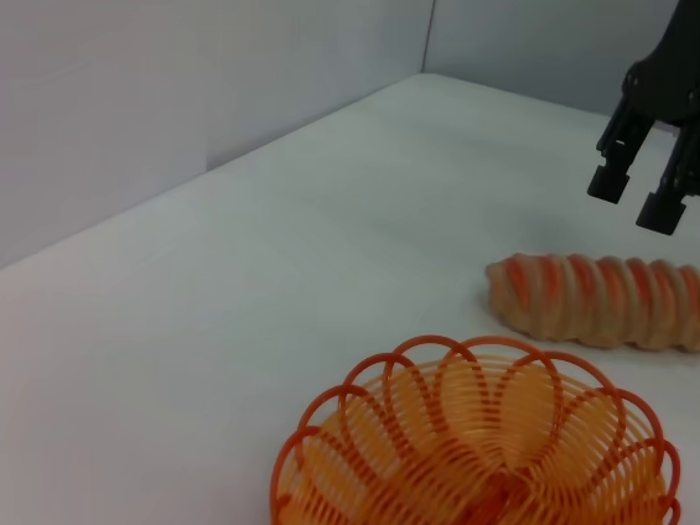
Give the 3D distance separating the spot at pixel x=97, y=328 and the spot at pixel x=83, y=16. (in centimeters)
16.4 cm.

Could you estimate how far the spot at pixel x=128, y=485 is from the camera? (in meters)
0.300 m.

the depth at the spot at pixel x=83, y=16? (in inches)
15.8 in.

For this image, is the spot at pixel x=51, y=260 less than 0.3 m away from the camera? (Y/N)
N.

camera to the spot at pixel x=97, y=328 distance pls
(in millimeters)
384 mm.

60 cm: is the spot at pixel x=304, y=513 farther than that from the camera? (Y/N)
N.

